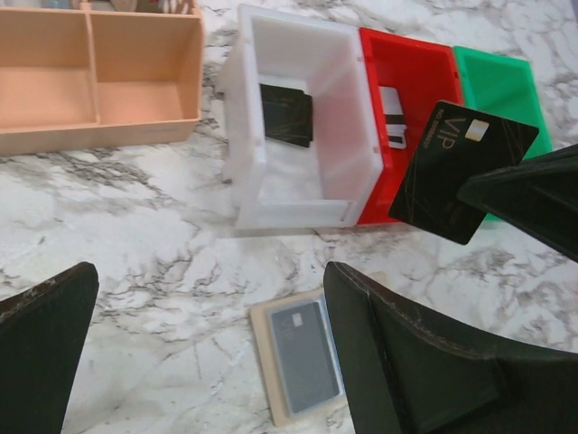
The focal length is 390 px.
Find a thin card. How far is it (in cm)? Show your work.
Position in the image: (473, 142)
Opposite edges: (436, 234), (488, 114)
Size in pixels = √((488 - 436)² + (234 - 114)²) = 131 px
Physical size ≈ 7.8 cm
Distance = focal length × physical size / size in pixels = 390 × 7.8 / 131 = 23.2 cm
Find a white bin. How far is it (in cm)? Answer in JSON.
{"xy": [302, 187], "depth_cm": 39.4}
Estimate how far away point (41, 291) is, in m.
0.108
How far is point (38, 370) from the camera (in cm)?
10.1
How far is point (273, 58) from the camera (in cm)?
38.0
